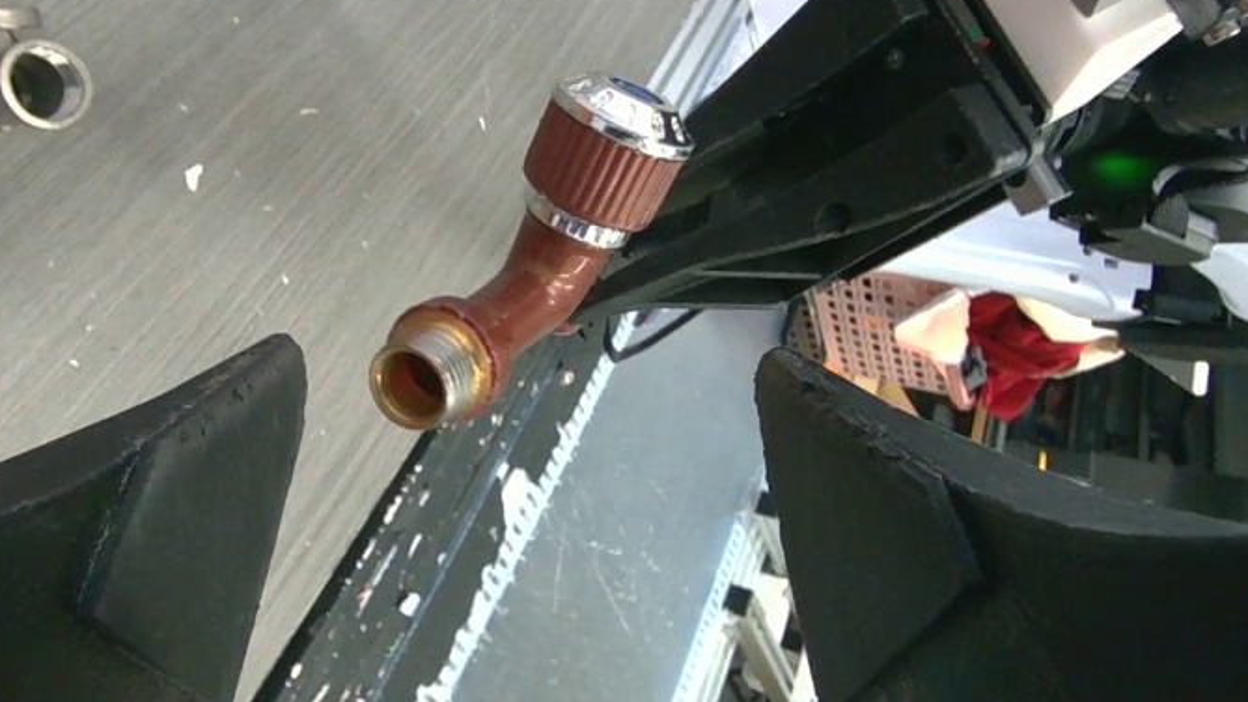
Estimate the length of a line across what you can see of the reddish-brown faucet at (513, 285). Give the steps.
Actual span ~ 9.7 cm
Edges: (415, 429), (647, 90)
Apparent span = sqrt((647 - 415)**2 + (429 - 90)**2) = 411 px
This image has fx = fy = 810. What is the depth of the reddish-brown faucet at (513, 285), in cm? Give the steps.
Distance = focal length * actual span / apparent span = 810 * 9.7 / 411 = 19.1 cm
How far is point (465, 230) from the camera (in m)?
0.460
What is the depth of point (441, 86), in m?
0.434
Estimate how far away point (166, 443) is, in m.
0.094
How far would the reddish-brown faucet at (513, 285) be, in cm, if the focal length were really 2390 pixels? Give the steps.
Distance = focal length * actual span / apparent span = 2390 * 9.7 / 411 = 56.4 cm
